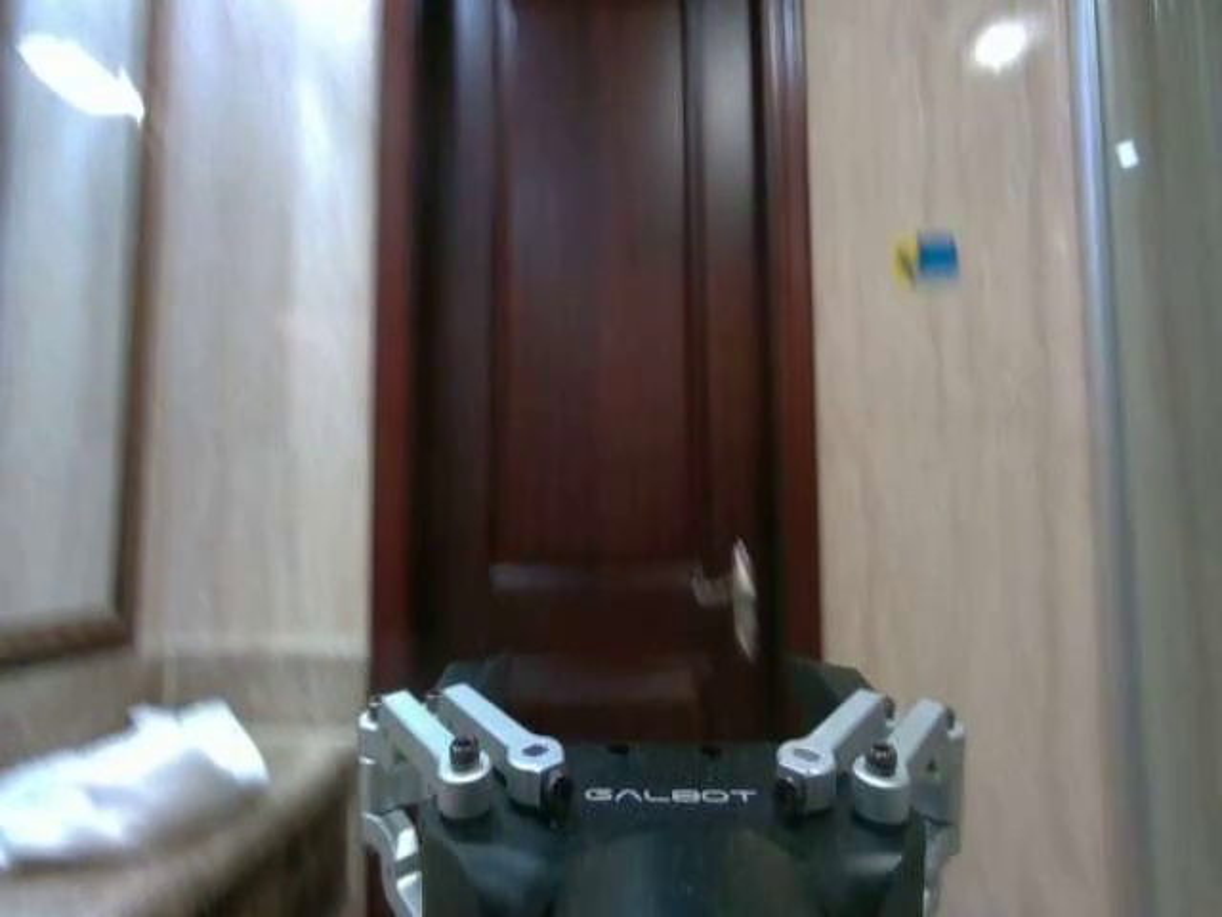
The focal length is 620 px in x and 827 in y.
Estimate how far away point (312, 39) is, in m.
1.16
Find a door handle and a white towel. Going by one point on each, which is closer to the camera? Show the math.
Door handle: at (732, 591), depth ≈ 115.7 cm
White towel: at (111, 797), depth ≈ 66.8 cm
Depths: 66.8 < 115.7
Answer: white towel
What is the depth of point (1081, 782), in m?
1.04
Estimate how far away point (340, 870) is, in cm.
104.8
